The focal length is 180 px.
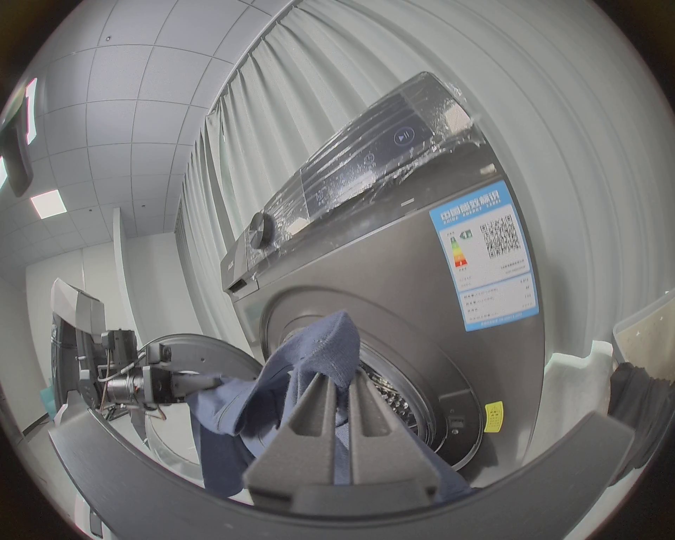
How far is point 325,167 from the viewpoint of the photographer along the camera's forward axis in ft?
0.614

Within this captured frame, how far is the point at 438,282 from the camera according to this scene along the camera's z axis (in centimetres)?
14.6

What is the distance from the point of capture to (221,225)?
1.426m

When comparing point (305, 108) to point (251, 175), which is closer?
point (305, 108)

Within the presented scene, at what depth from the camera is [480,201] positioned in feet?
0.370

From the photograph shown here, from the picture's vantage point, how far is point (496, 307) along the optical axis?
119 millimetres

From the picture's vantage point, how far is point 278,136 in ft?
3.000

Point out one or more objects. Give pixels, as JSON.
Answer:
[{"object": "dark garment", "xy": [641, 411]}]

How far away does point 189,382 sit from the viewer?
0.177 metres

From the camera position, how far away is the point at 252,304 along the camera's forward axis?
36.8 centimetres

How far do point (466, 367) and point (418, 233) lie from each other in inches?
5.44

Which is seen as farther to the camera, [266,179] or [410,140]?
[266,179]

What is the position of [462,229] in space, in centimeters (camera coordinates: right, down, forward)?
(9.8, -3.1, 12.5)

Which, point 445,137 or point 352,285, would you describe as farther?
point 352,285

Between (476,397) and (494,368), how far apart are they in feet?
0.146

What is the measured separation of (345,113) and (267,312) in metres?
0.938

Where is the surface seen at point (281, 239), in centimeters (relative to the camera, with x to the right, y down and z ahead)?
(-7.7, -4.1, 24.3)

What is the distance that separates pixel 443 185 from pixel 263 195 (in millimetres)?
1188
